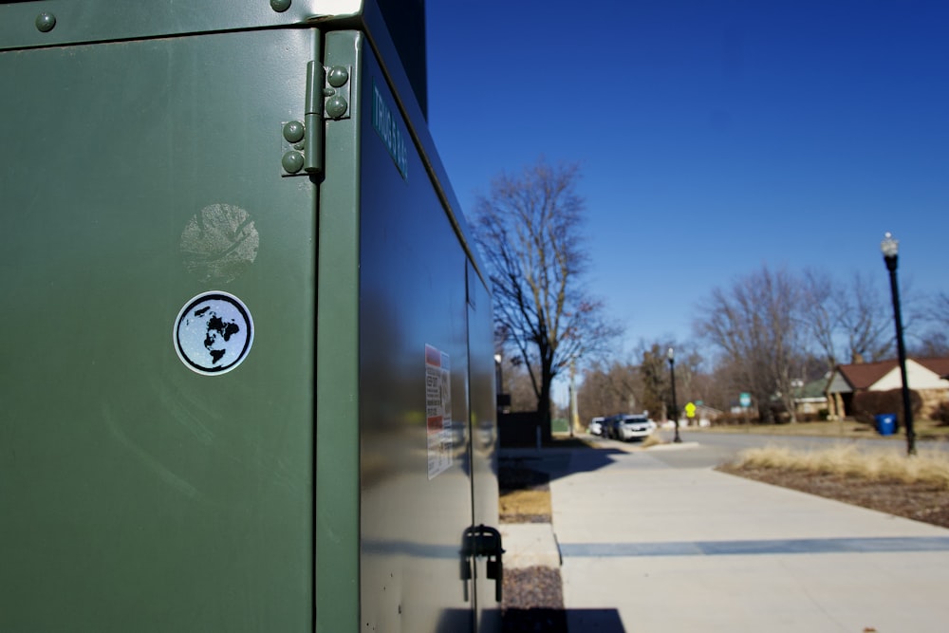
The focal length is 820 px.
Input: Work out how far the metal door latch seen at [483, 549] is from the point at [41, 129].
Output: 92.8 centimeters
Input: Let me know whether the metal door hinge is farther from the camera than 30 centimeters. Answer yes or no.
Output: yes
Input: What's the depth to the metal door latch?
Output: 136.3 centimeters
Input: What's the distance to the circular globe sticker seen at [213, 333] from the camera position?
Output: 71.4 centimeters
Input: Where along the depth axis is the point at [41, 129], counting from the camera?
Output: 74.6 centimeters
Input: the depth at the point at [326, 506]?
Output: 69.0 centimeters
